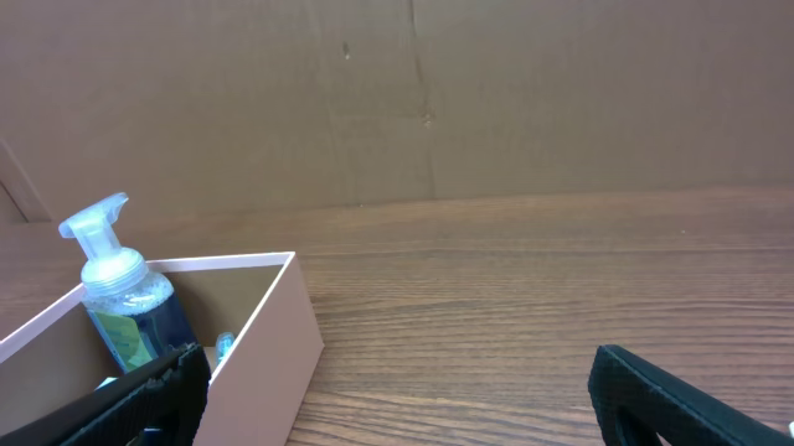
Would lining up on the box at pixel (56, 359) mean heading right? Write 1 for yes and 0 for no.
0
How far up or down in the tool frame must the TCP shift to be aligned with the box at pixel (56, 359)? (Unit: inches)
Move the gripper 6.2 in down.
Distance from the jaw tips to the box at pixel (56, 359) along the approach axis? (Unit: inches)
6.5 in along the approach axis.
